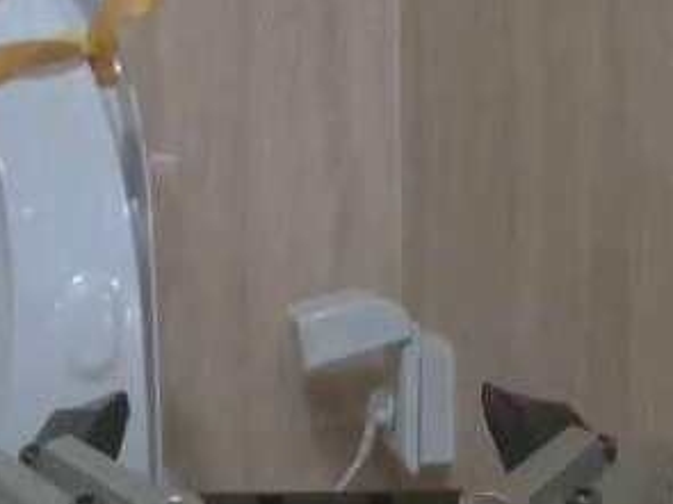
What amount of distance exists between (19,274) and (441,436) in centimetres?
44.5

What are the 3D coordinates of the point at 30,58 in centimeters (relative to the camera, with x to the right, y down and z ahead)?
(-20.2, -9.6, 46.6)

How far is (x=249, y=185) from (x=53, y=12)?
0.34 m

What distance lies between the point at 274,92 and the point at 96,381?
432 mm

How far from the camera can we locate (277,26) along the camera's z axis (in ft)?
2.70

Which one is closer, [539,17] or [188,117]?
[539,17]

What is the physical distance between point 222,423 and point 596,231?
1.376ft

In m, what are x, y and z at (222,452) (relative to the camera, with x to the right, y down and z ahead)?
(-0.123, 0.159, 0.789)

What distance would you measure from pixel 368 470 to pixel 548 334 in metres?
0.27

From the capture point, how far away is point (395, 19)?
856 mm

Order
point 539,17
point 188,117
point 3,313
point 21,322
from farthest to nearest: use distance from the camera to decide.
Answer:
point 188,117 → point 539,17 → point 3,313 → point 21,322

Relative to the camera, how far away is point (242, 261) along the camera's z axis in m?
0.80

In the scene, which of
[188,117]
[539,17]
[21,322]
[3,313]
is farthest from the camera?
[188,117]

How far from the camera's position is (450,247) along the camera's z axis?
31.60 inches

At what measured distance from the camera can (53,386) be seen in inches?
17.06

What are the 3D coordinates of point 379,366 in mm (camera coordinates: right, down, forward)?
(45, 90, 805)

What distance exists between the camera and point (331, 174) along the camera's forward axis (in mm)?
826

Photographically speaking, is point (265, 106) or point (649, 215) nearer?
point (649, 215)

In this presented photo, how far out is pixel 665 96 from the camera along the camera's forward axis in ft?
1.55

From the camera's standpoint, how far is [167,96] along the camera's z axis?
791mm

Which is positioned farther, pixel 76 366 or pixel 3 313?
pixel 3 313

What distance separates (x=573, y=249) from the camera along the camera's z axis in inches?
22.73

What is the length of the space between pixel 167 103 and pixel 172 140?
0.03m
